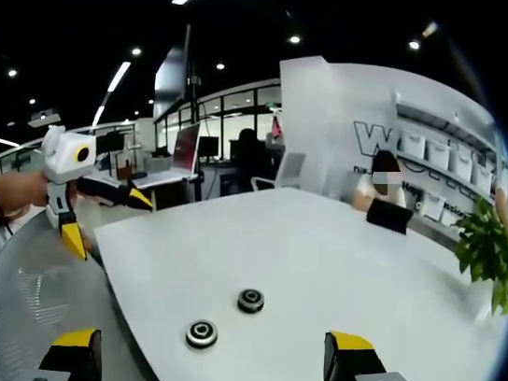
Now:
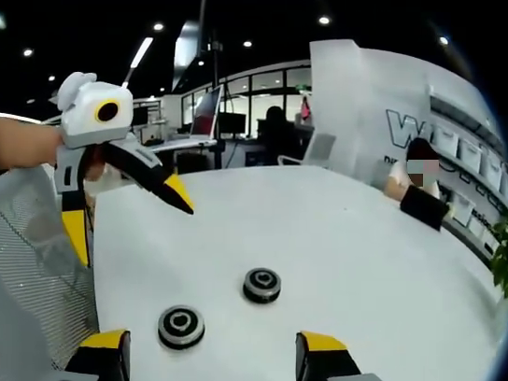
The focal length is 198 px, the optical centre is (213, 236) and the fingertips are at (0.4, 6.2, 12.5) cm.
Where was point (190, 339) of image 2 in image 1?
[209, 340]
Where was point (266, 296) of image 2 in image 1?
[254, 308]
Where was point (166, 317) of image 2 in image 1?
[192, 327]
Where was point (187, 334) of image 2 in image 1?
[207, 338]
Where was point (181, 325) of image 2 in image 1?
[202, 332]
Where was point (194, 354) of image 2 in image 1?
[212, 352]
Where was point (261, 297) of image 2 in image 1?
[251, 308]
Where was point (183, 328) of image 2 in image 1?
[204, 334]
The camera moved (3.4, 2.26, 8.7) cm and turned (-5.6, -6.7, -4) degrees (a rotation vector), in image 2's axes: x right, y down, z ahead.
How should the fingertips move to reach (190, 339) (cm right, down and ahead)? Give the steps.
In image 1: (209, 340)
Lens distortion: significant, but it mostly cancels in the depth
Corrected for the turn = (209, 340) rotated by (5.6, 6.7, 4) degrees = (226, 317)
Parallax in x = 226 - 190 = 36 px
Pixels from centre = 226 - 213 = 13 px
Depth = (focal length · move right - pixels from centre · move ahead) / parallax = (198 · 3.4 - 13 · 8.7) / 36 = (673.2 - 113.1) / 36 = 560.1 / 36 = 15.6 cm
Right of the camera ≈ -2.0 cm
Down from the camera ≈ 9.0 cm
From the fingertips = (right, down, depth) - fingertips = (-2.0, 9.0, 15.6) - (0.4, 6.2, 12.5) = (-2.4, 2.8, 3.1) cm
Would the fingertips close on that exact spot? no
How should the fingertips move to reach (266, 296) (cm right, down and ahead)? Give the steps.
In image 1: (254, 308)
Lens distortion: small
Corrected for the turn = (254, 308) rotated by (5.6, 6.7, 4) degrees = (273, 292)
Parallax in x = 273 - 266 = 7 px, too small to triangulate
Estimated depth ≈ 19.7 cm
Right of the camera ≈ 5.6 cm
Down from the camera ≈ 6.3 cm
From the fingertips = (right, down, depth) - fingertips = (5.6, 6.3, 19.7) - (0.4, 6.2, 12.5) = (5.2, 0.1, 7.2) cm
Would the fingertips close on that exact spot? no
